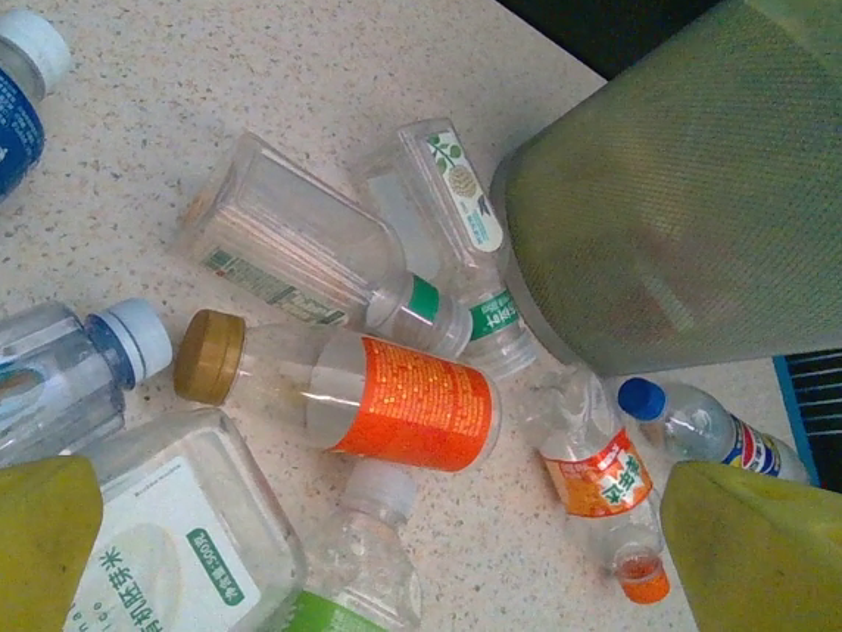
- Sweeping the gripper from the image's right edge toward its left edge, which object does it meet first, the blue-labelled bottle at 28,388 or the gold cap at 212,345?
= the gold cap
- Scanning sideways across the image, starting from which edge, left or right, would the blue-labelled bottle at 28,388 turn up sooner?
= left
